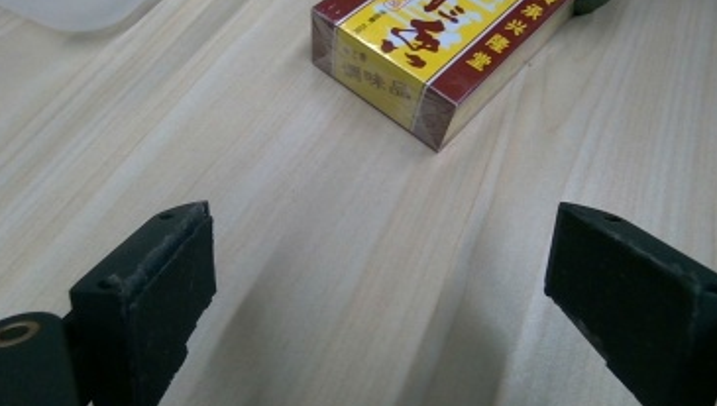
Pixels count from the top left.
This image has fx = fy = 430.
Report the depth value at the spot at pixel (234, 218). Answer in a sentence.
Its depth is about 12.6 centimetres.

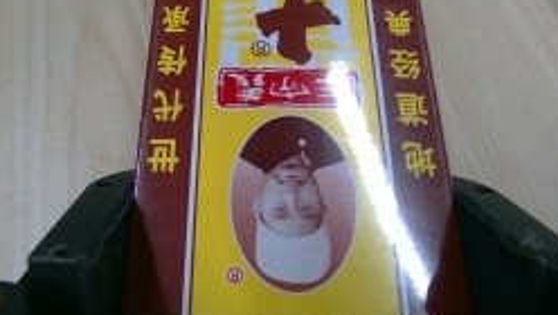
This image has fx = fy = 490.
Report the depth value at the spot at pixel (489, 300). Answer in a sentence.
Its depth is about 7.3 centimetres.

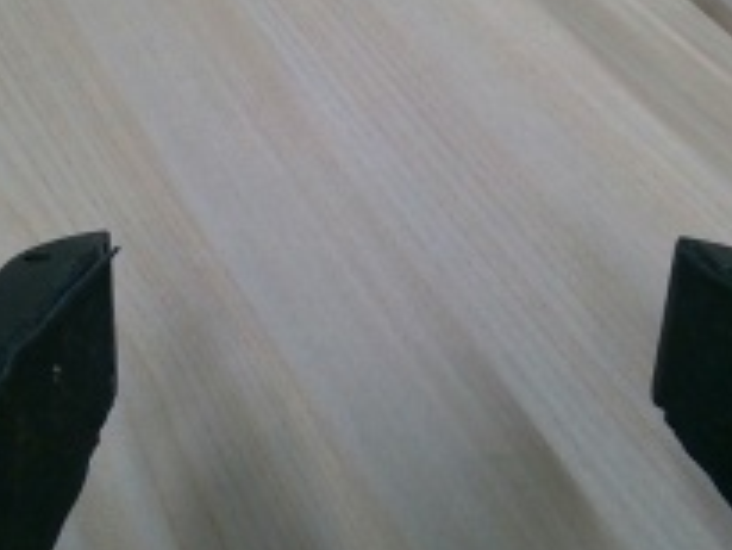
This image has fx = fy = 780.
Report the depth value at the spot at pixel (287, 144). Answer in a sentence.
Its depth is about 14.9 centimetres.

